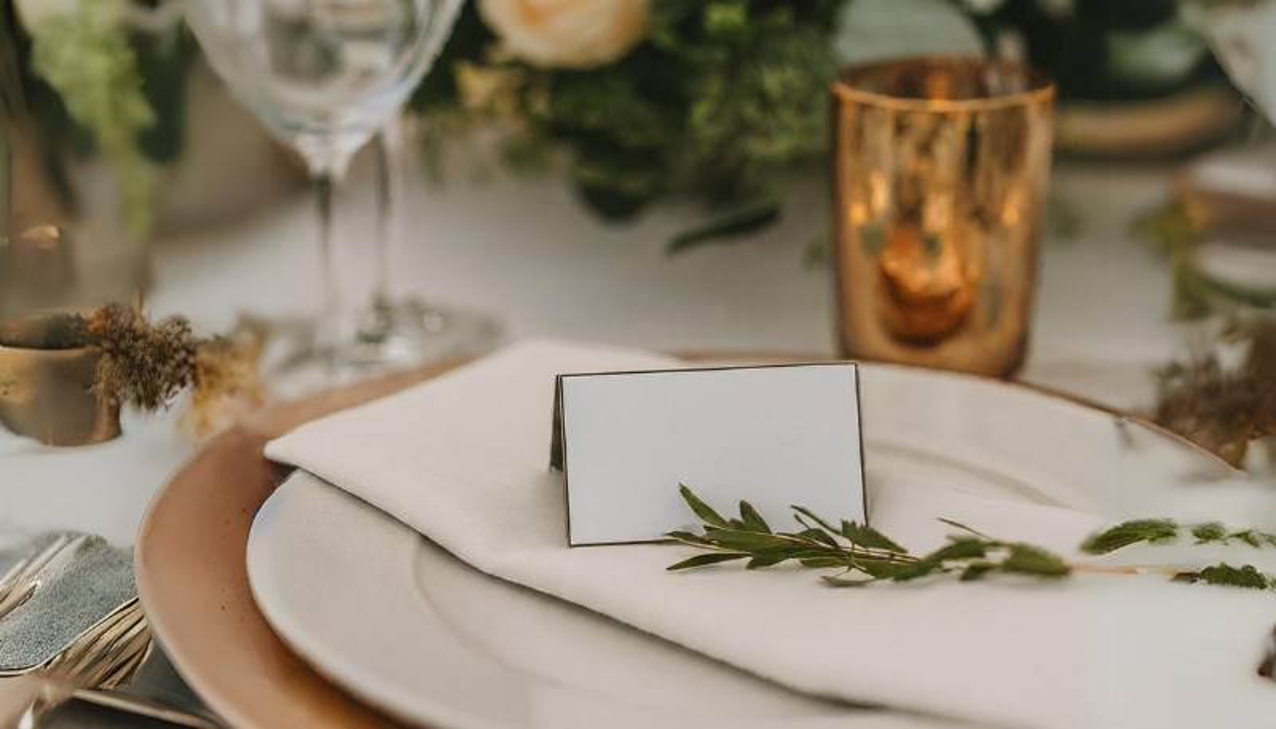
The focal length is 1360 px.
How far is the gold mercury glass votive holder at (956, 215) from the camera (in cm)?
57.9
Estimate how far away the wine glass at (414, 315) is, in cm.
73.2
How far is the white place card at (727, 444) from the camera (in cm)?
39.4
